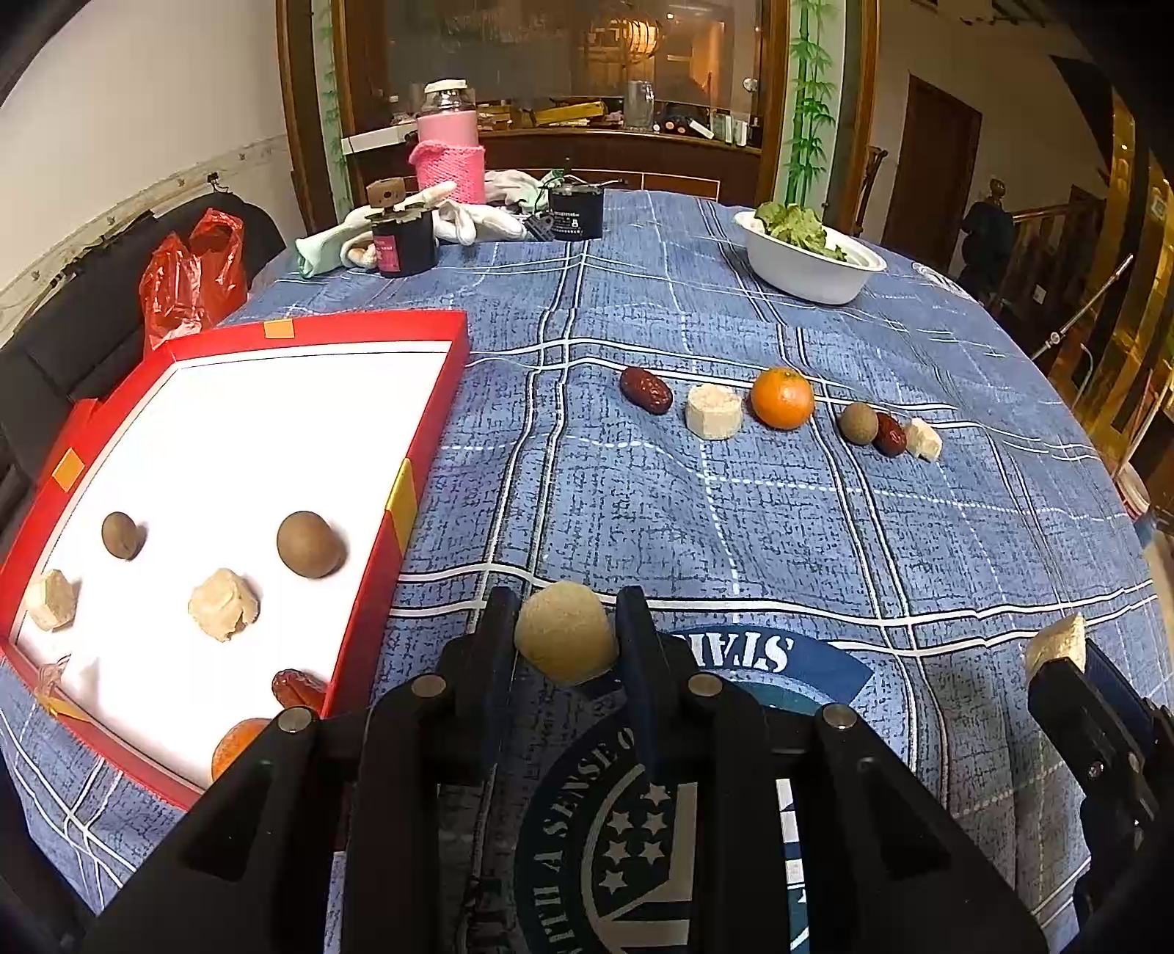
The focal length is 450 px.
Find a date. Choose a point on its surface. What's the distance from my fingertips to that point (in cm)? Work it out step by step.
Where the fingertips would meet: at (563, 599), depth ~ 13.1 cm
Date: at (642, 385), depth ~ 21.6 cm
Forward = object depth - fingertip depth = 21.6 - 13.1 = 8.5 cm
Right of the fingertips ~ 3.8 cm
Down from the fingertips ~ -8.2 cm
Distance = sqrt(forward**2 + right**2 + down**2) = sqrt(8.5**2 + 3.8**2 + (-8.2)**2) = 12.4 cm
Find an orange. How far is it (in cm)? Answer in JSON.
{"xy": [780, 395], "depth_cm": 20.2}
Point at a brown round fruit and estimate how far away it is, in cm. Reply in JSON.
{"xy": [307, 544], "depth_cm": 14.0}
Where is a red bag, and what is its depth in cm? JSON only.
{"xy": [210, 296], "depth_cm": 57.8}
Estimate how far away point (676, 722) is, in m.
0.072
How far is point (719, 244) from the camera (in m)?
0.420
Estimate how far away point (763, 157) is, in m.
0.854
